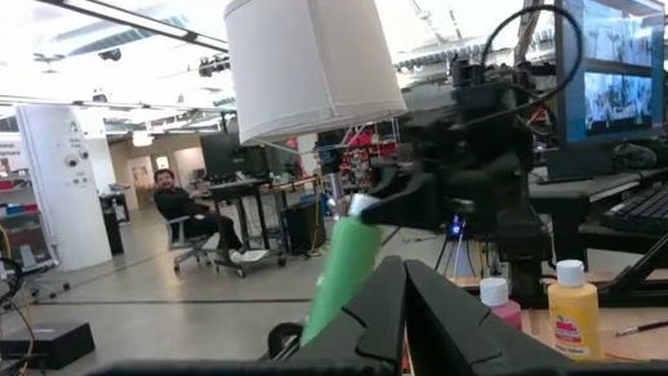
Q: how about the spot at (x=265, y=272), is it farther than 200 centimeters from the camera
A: yes
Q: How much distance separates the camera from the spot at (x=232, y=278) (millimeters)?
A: Around 3344 millimeters.
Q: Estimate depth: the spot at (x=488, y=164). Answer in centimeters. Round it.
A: Somewhere near 35 centimeters.
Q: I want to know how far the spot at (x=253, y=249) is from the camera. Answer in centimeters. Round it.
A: Somewhere near 378 centimeters.
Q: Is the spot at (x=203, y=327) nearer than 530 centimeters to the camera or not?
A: yes
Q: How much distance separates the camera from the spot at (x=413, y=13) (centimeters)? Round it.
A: Roughly 432 centimeters from the viewpoint.
